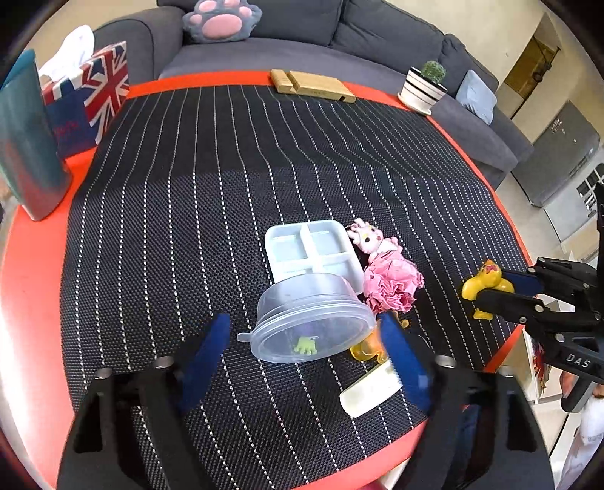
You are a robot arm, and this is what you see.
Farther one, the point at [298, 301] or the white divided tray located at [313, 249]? The white divided tray located at [313, 249]
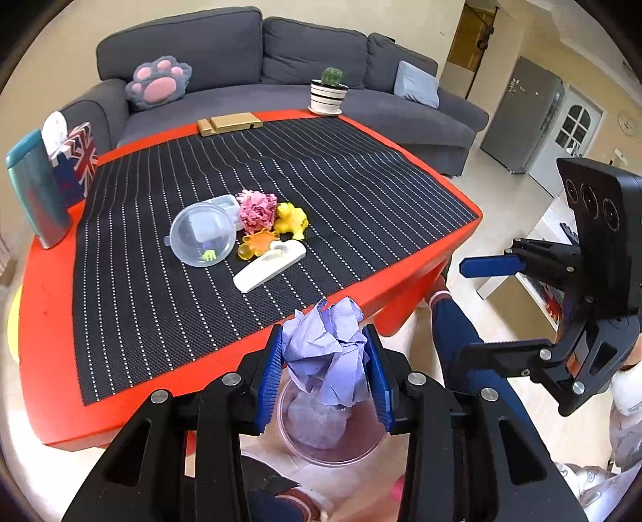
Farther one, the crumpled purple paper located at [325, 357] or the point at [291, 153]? The point at [291, 153]
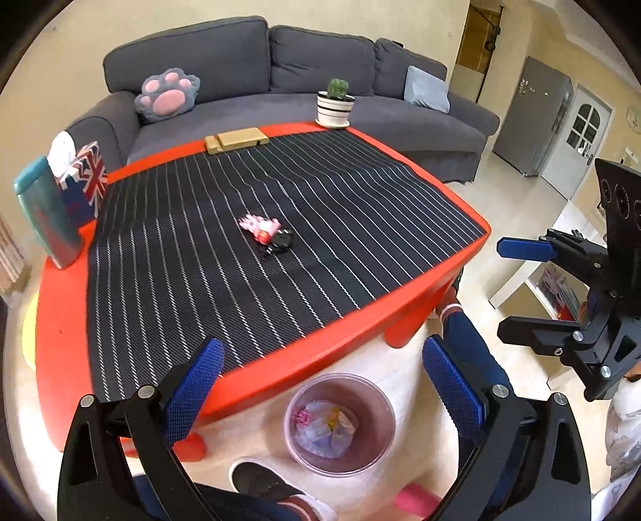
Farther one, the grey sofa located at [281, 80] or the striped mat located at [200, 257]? The grey sofa
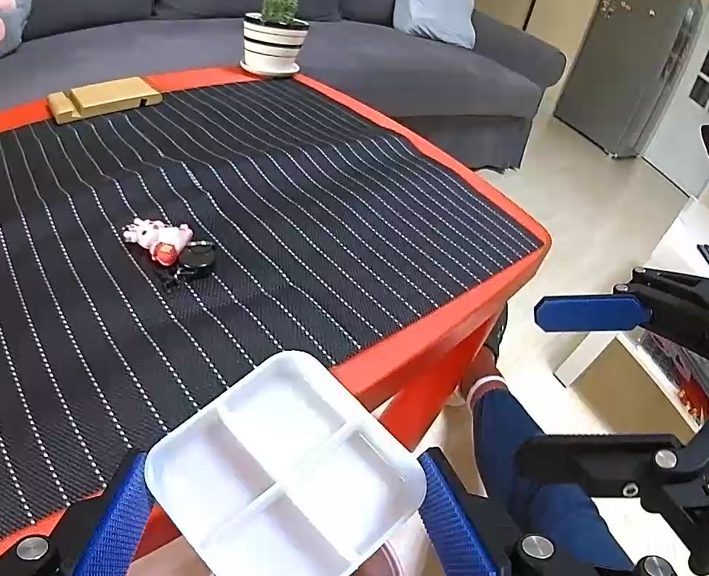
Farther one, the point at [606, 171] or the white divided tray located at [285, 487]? The point at [606, 171]
